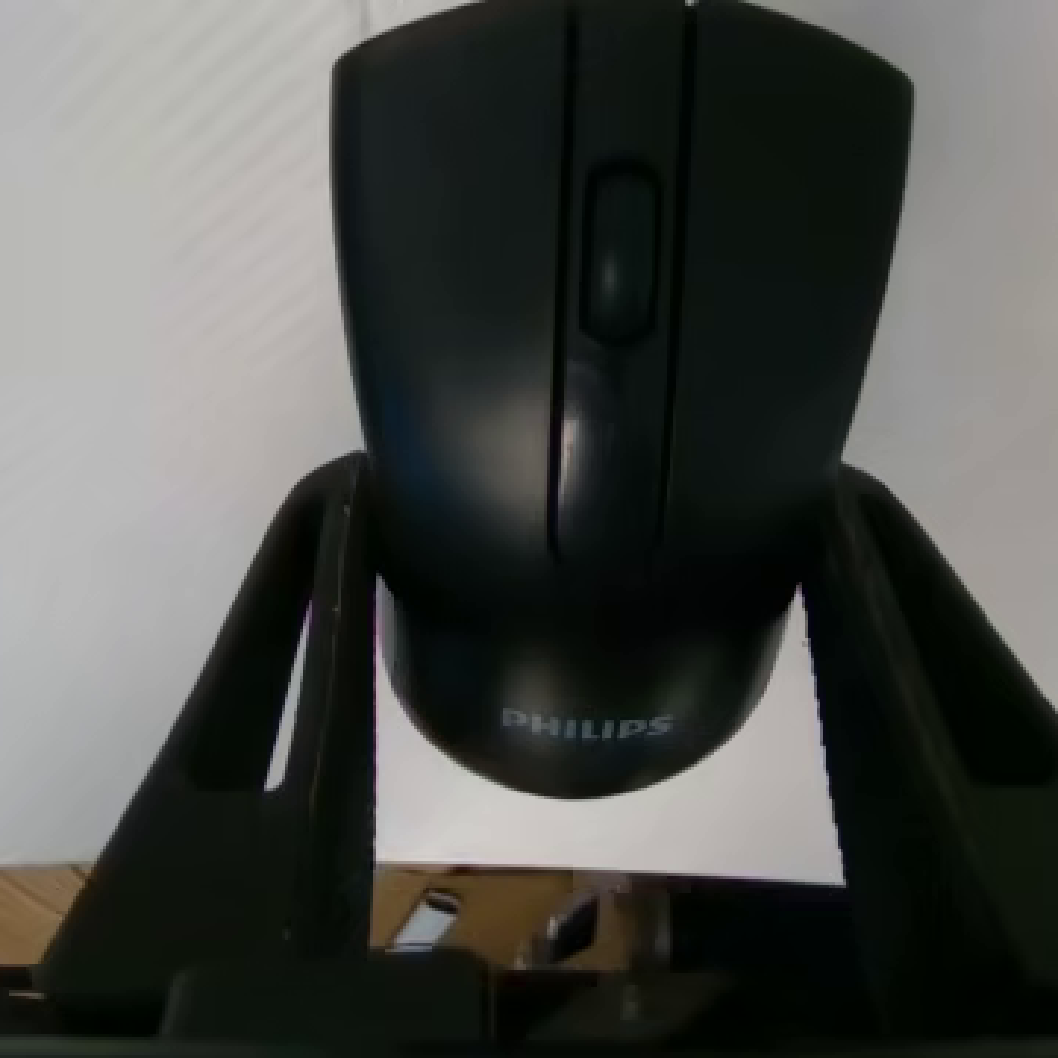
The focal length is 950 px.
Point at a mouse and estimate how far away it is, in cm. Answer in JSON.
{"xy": [621, 160], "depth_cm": 9.2}
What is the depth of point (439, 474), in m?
0.105
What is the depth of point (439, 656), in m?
0.117
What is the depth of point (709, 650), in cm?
11.3
